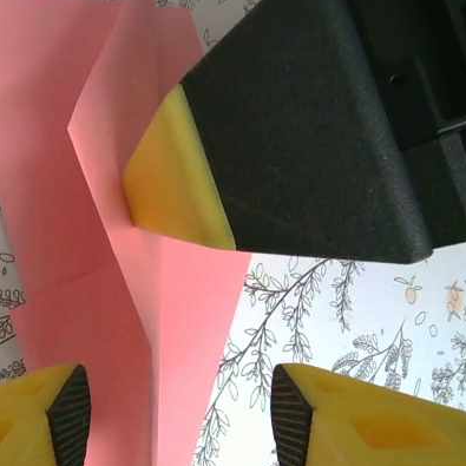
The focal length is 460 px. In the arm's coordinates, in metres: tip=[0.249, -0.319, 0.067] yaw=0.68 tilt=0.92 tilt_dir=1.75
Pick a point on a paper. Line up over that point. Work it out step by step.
Paper: pixel (86, 323)
Where the gripper would land: (91, 380)
Gap right in the picture ≈ -0.002 m
Gap up in the picture ≈ 0.016 m
Picture right, in the arm's axes = (cos(yaw), sin(yaw)) = (cos(0.68), sin(0.68)) = (0.778, 0.629)
Picture up, in the arm's axes = (-sin(yaw), cos(yaw)) = (-0.629, 0.778)
Move = gap right · picture right + gap up · picture up = -0.002 · (0.778, 0.629) + 0.016 · (-0.629, 0.778) = (-0.012, 0.011) m
New position = tip + move = (0.249, -0.319) + (-0.012, 0.011) = (0.237, -0.308) m
Distance to move = √((-0.012)² + 0.011²) = 0.016 m
Already lined up (within 0.02 m)? 0.016 < 0.02, so yes
